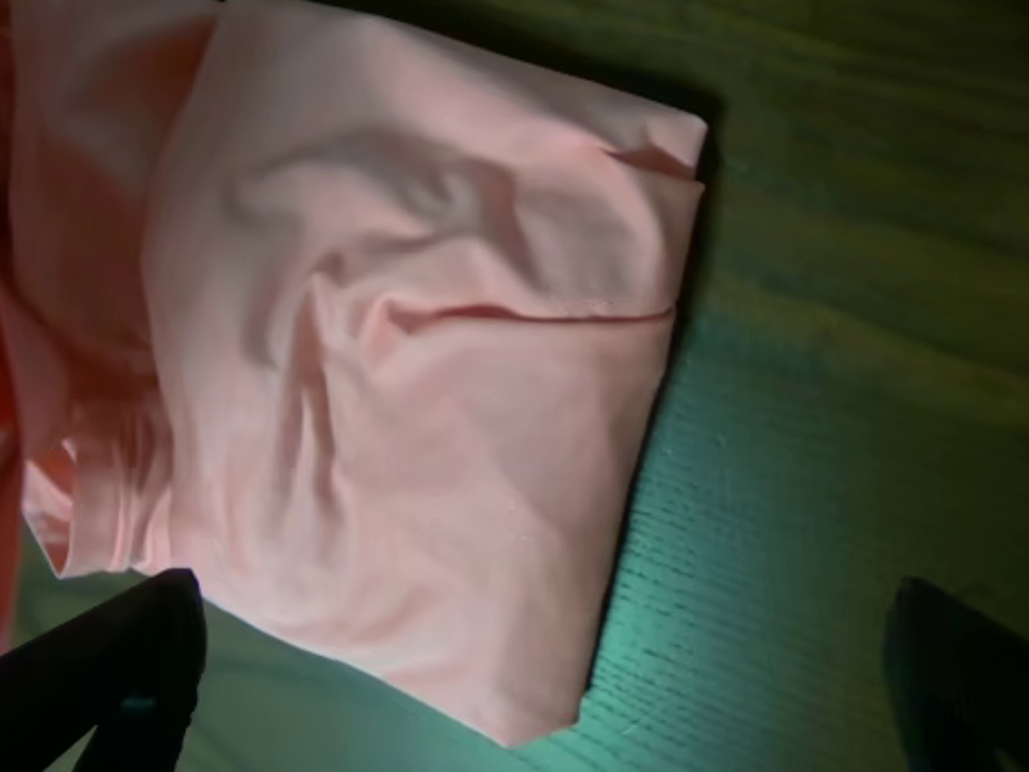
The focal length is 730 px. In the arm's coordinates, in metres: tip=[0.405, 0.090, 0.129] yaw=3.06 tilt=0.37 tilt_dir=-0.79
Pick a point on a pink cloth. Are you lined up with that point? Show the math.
Pink cloth: pixel (260, 242)
Where the gripper would land: (672, 395)
Gap right in the picture ≈ -0.120 m
Gap up in the picture ≈ 0.046 m
Picture right, in the arm's axes = (cos(yaw), sin(yaw)) = (cos(3.06), sin(3.06)) = (-0.997, 0.082)
Picture up, in the arm's axes = (-sin(yaw), cos(yaw)) = (-0.082, -0.997)
Move = gap right · picture right + gap up · picture up = -0.120 · (-0.997, 0.082) + 0.046 · (-0.082, -0.997) = (0.116, -0.056) m
Target = tip + move = (0.405, 0.090) + (0.116, -0.056) = (0.521, 0.034) m
Length of the move = √(0.116² + (-0.056)²) = 0.129 m
Lined up (within 0.02 m)? 0.129 ≥ 0.02, so no
